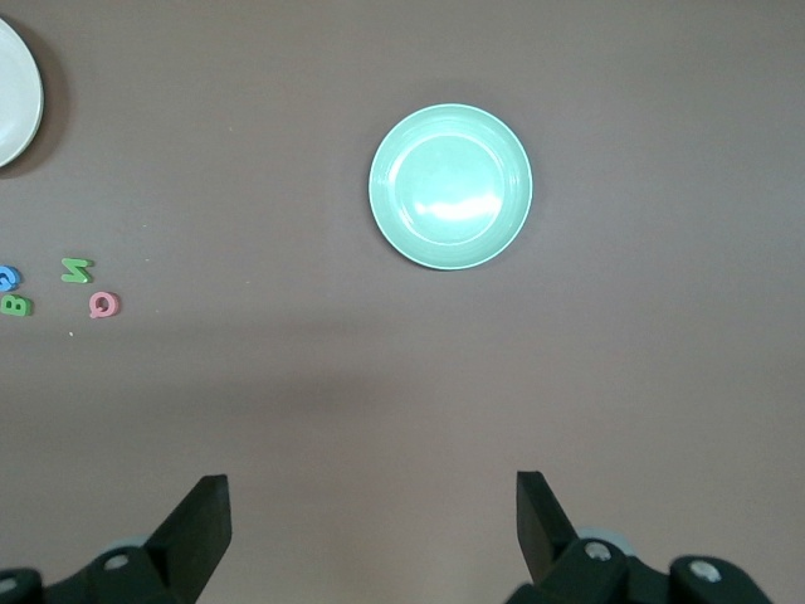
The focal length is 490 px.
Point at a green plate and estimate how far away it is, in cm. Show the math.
Position in the image: (449, 188)
Opposite edges: (450, 103), (450, 269)
Apparent span = 269 - 103 = 166 px
Physical span ≈ 19.9 cm
Distance = focal length × physical span / apparent span = 490 × 19.9 / 166 = 58.7 cm
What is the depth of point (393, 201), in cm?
60.2
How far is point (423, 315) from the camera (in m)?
0.624
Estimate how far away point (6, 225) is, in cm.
60.7
